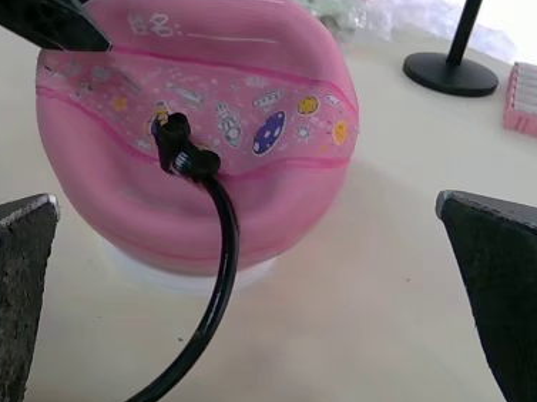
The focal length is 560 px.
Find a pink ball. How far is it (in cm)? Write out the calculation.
Location: (212, 47)
Opposite edges: (54, 169), (347, 71)
Size in the image = sqrt((347 - 54)**2 + (169 - 71)**2) = 309 px
Actual size ~ 14.8 cm
Distance = focal length * actual size / size in the image = 560 * 14.8 / 309 = 26.8 cm
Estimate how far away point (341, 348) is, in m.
0.28
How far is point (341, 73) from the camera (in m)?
0.25
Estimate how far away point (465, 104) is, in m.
0.56
